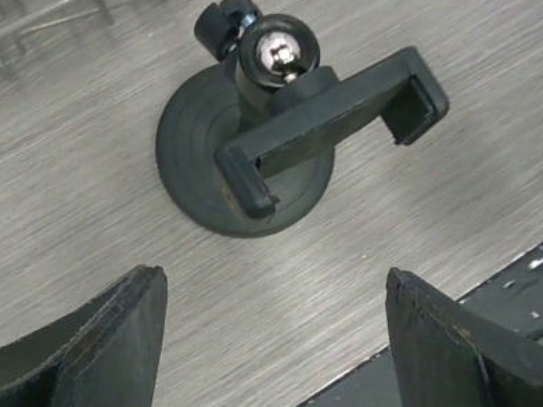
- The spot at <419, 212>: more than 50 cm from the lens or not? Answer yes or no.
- no
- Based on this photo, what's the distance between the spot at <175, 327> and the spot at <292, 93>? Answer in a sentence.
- The vector from the spot at <175, 327> to the spot at <292, 93> has a length of 21.2 cm.
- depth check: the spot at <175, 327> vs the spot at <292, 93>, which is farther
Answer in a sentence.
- Comparing the spot at <175, 327> with the spot at <292, 93>, the object at greater depth is the spot at <175, 327>.
